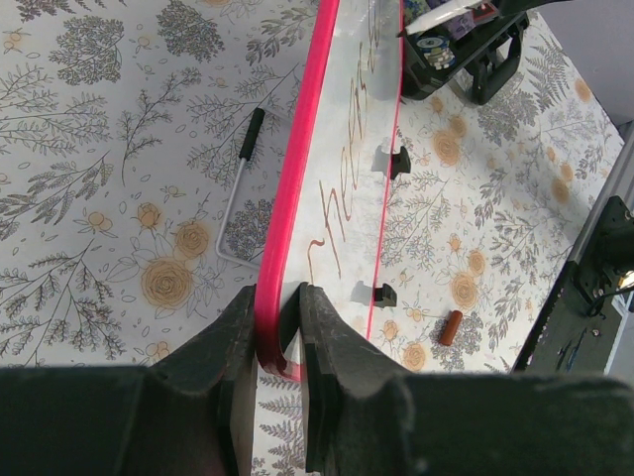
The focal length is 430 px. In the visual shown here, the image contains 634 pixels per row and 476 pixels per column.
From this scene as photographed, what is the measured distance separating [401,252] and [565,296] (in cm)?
27.4

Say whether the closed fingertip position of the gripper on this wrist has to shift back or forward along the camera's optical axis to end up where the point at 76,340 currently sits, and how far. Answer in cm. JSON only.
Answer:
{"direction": "forward", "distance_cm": 13.9}

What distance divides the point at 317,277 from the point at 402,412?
0.13 metres

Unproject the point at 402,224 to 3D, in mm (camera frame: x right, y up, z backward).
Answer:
(91, 14, -463)

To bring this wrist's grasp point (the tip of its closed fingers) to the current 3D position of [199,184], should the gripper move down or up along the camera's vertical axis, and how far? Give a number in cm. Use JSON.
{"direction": "up", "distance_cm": 6.5}

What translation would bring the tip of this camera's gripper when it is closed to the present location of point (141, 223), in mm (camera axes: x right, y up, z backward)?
(-127, 32, -178)

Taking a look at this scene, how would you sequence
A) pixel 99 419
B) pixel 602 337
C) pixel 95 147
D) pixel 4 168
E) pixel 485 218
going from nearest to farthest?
pixel 99 419, pixel 4 168, pixel 95 147, pixel 485 218, pixel 602 337

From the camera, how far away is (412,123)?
0.51 m

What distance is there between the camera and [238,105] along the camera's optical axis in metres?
0.39

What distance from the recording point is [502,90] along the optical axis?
60.9 cm

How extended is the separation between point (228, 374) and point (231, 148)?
332mm

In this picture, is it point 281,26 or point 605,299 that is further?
point 605,299

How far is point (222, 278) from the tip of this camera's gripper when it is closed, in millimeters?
213

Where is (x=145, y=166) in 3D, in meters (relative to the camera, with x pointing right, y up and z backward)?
(-0.140, 0.058, -0.338)

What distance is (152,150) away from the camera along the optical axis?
343mm

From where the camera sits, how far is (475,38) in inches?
20.20

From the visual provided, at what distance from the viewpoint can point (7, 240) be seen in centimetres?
27.9

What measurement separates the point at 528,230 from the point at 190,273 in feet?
1.46

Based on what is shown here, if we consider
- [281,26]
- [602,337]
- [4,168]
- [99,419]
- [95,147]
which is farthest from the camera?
[602,337]

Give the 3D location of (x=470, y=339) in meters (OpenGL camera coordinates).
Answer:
(0.168, -0.112, -0.478)

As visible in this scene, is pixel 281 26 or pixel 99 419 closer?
pixel 99 419

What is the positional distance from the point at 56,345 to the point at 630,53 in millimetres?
923

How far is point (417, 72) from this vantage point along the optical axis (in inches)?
18.28

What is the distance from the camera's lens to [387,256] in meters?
0.45

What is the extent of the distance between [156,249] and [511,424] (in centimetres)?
32.8

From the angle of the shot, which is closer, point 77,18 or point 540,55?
point 77,18

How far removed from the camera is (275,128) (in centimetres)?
40.8
